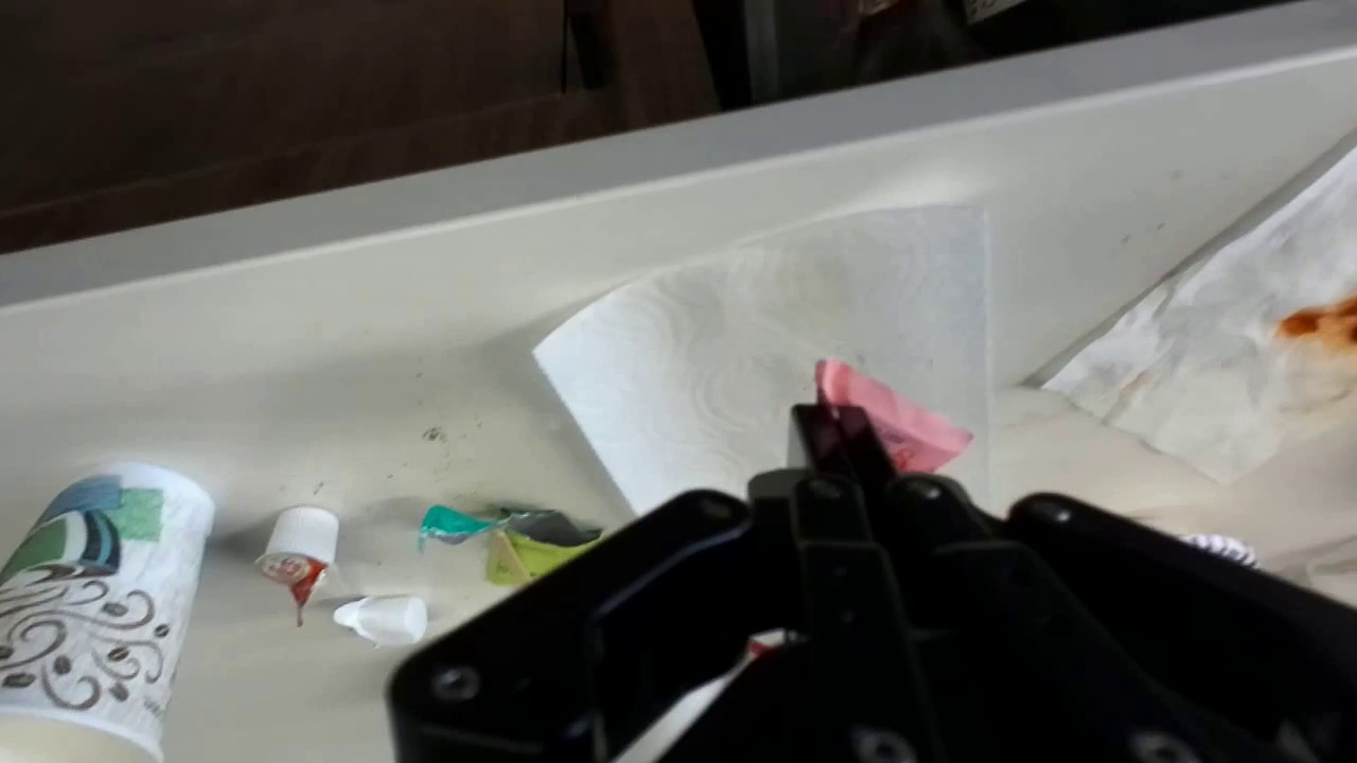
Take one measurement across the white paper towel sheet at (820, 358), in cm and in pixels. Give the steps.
Actual size: about 18.4 cm
Edges: (542, 369), (986, 353)
Apparent size = sqrt((986 - 542)^2 + (369 - 353)^2) = 444 px
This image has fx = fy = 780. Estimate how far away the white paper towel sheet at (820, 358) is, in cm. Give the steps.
Depth = focal length * actual size / apparent size = 780 * 18.4 / 444 = 32.3 cm
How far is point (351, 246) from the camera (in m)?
0.276
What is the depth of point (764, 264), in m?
0.299
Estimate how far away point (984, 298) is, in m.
0.300
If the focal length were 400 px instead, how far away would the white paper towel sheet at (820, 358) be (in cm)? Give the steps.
Depth = focal length * actual size / apparent size = 400 * 18.4 / 444 = 16.6 cm
